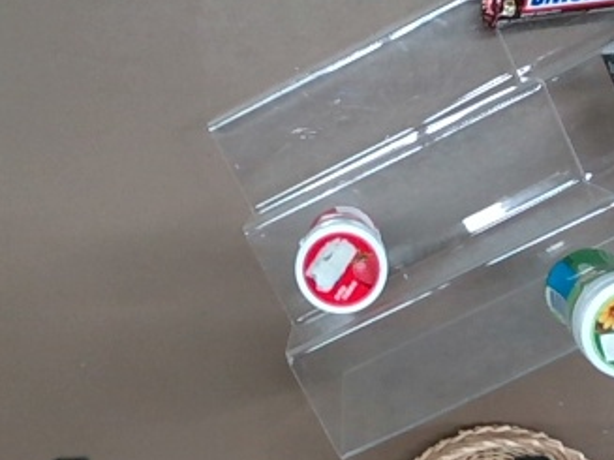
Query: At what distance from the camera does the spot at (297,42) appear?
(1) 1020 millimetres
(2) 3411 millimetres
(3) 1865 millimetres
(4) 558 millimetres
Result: 4
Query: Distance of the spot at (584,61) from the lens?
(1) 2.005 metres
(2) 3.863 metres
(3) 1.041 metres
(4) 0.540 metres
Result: 4
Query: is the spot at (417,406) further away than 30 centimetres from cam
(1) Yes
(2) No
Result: 1
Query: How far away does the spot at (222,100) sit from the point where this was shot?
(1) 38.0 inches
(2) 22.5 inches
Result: 2
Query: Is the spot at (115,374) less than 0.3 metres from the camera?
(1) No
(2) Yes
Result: 1
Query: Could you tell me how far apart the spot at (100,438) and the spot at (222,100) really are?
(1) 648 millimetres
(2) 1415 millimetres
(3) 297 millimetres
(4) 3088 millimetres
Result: 3
